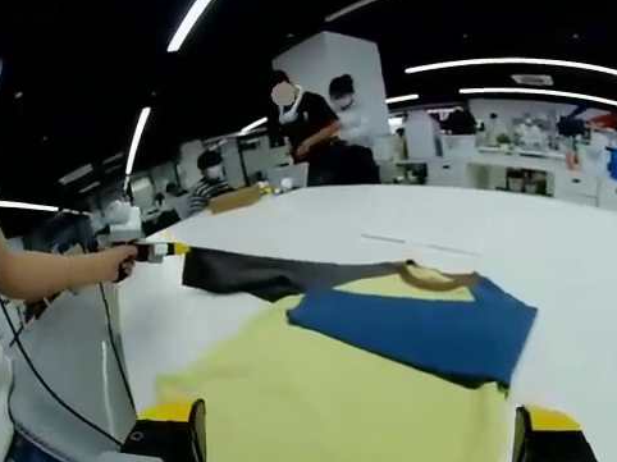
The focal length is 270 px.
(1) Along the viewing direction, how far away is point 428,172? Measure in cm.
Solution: 229.8 centimetres.
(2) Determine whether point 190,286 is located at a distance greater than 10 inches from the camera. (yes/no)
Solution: Yes.
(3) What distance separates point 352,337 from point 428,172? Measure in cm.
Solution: 235.5 centimetres.
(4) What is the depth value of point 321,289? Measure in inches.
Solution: 16.4 inches.
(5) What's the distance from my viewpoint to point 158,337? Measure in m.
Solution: 0.405 metres.
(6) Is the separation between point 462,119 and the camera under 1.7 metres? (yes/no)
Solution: No.
